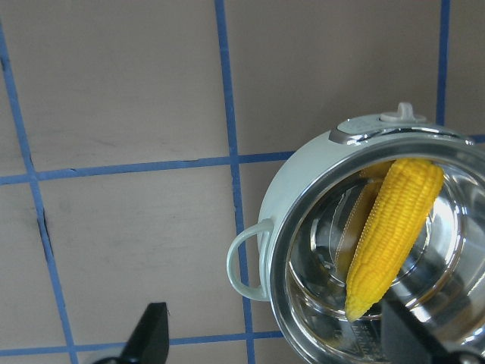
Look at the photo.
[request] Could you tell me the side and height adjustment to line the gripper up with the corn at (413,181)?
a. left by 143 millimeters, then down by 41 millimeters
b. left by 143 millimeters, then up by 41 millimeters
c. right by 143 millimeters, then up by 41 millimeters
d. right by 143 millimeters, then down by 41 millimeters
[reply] c
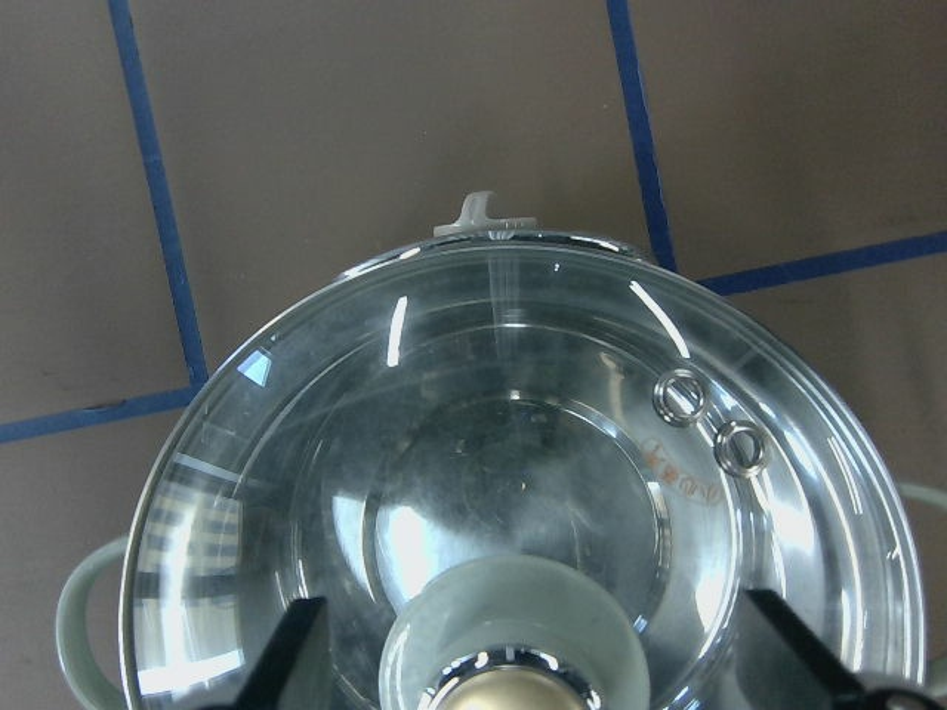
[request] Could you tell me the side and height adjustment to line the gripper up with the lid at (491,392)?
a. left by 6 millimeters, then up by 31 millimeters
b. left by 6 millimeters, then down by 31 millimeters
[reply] a
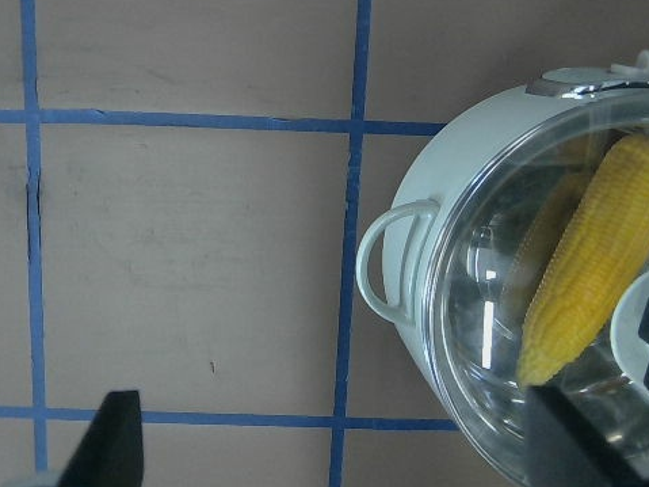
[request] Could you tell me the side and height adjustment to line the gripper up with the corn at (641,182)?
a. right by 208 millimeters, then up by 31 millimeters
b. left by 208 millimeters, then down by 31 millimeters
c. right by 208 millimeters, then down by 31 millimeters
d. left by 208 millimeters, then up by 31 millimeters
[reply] a
